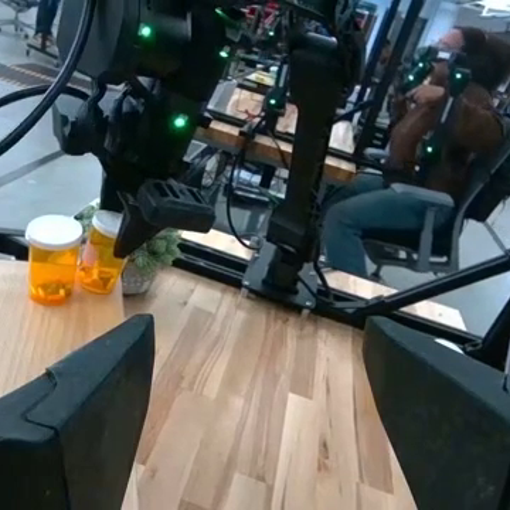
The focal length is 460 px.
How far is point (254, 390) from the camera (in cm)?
59.0
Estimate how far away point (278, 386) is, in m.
0.606
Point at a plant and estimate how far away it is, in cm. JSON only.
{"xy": [156, 254], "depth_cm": 64.5}
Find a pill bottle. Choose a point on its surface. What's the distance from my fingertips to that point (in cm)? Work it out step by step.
Where the fingertips would meet: pixel (268, 339), depth ~ 11.0 cm
Pill bottle: pixel (51, 231), depth ~ 39.1 cm
Forward = object depth - fingertip depth = 39.1 - 11.0 = 28.1 cm
Right of the fingertips ~ -15.9 cm
Down from the fingertips ~ -4.2 cm
Total distance = sqrt(forward**2 + right**2 + down**2) = sqrt(28.1**2 + (-15.9)**2 + (-4.2)**2) = 32.6 cm
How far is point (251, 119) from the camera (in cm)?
186.7
